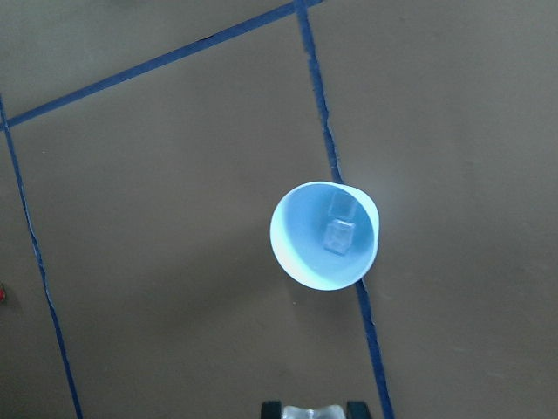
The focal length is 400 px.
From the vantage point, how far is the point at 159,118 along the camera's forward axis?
416 millimetres

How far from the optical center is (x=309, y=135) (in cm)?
36.0

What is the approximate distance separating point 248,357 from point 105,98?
316mm

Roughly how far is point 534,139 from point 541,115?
17 millimetres

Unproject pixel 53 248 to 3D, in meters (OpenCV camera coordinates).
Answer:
(-0.279, 0.049, 0.496)

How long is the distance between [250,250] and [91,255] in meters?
0.209

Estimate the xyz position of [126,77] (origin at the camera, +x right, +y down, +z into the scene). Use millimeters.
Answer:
(-161, -137, 423)

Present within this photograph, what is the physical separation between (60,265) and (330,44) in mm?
406

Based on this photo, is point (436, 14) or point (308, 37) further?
point (308, 37)

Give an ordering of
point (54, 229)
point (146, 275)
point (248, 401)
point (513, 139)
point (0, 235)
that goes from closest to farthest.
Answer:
point (513, 139) < point (248, 401) < point (146, 275) < point (54, 229) < point (0, 235)

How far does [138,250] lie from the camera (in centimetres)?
44.8

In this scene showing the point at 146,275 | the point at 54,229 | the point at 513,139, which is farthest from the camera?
the point at 54,229

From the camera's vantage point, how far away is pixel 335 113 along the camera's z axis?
0.349 m

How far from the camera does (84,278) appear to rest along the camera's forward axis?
0.483 m

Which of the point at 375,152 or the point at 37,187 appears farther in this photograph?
the point at 37,187

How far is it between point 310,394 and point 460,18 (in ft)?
1.155

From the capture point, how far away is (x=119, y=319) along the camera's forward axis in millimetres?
470

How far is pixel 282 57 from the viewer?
0.360 m

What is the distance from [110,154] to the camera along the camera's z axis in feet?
1.461

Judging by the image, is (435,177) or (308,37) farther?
(308,37)

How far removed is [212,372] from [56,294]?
230 millimetres

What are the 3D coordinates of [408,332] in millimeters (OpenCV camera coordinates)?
(111, 107, 349)

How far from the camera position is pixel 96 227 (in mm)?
466
